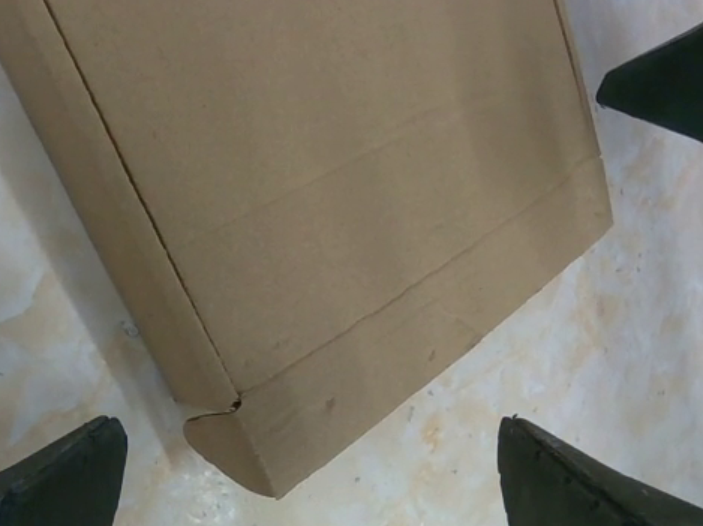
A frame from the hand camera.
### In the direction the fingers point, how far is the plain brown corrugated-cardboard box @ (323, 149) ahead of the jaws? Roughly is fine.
That'd be 8 cm.

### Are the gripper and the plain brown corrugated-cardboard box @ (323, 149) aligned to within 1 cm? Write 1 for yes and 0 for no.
0

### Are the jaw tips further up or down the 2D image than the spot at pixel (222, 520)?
In the 2D image, the jaw tips appear further up.

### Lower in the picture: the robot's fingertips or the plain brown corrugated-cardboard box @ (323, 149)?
In the picture, the robot's fingertips appear lower than the plain brown corrugated-cardboard box @ (323, 149).

